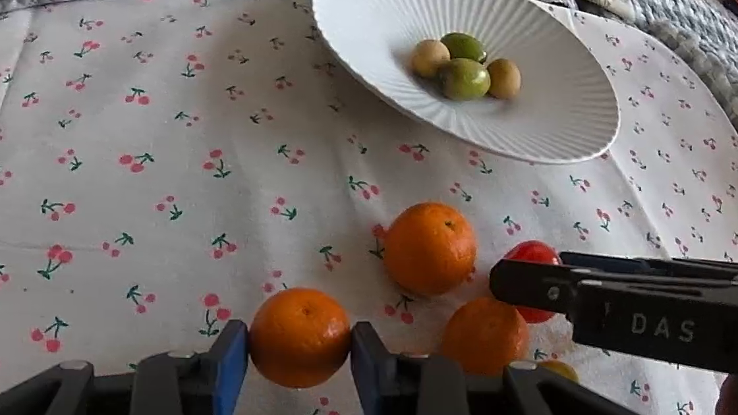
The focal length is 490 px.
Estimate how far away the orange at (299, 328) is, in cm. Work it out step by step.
True span ~ 3.1 cm
Edge pixels: (299, 287), (299, 388)
Apparent span = 388 - 287 = 101 px
Depth = focal length * true span / apparent span = 490 * 3.1 / 101 = 15.0 cm
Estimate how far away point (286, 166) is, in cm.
24.9
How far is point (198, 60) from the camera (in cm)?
29.1
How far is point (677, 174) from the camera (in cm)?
30.7
